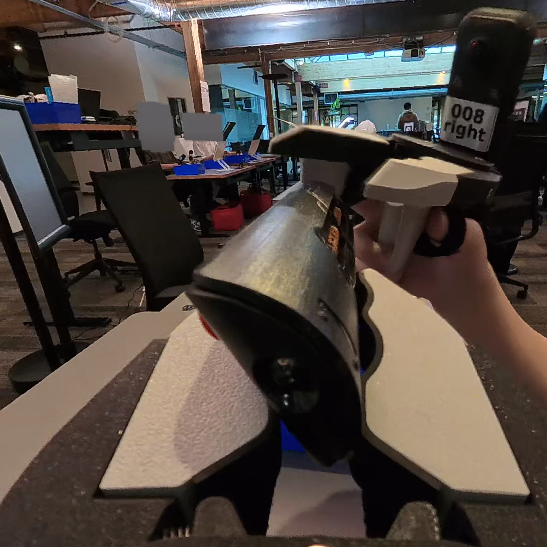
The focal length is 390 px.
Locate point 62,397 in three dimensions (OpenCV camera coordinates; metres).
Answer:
(-0.306, 0.189, 0.615)

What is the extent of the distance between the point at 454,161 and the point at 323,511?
0.34m

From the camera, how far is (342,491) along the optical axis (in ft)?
1.27

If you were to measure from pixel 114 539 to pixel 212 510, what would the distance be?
0.045 feet

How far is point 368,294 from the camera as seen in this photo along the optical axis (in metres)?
0.11

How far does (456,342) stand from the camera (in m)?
0.09

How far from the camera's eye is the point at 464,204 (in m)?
0.20

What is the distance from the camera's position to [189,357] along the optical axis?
0.296 feet

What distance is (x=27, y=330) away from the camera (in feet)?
8.76

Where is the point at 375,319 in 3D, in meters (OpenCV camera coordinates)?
(0.028, 0.012, 0.099)

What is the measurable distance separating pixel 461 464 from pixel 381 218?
21.7 cm

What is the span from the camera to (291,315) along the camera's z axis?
0.211 ft

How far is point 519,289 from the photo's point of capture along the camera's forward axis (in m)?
2.50

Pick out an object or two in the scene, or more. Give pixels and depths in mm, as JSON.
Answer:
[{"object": "black remote", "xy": [289, 286], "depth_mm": 70}, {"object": "office chair", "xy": [153, 231], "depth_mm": 1499}, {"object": "sign stand", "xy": [22, 176], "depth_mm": 911}]
